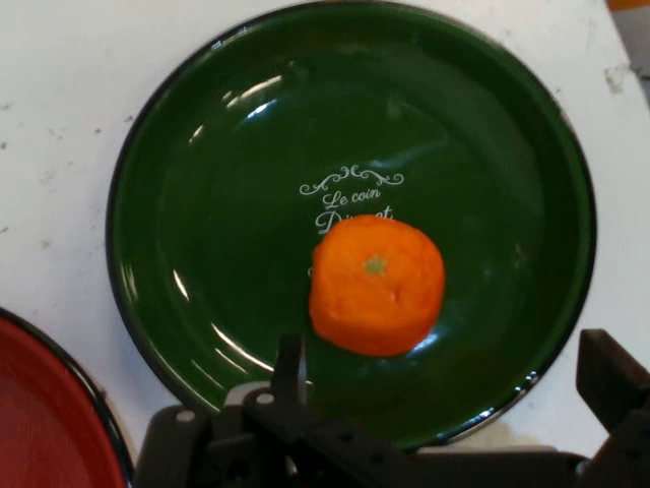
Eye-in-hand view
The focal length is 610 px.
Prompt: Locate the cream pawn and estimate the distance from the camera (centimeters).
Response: not in the image

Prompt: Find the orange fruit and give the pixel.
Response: column 377, row 285

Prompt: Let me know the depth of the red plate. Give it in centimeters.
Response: 28

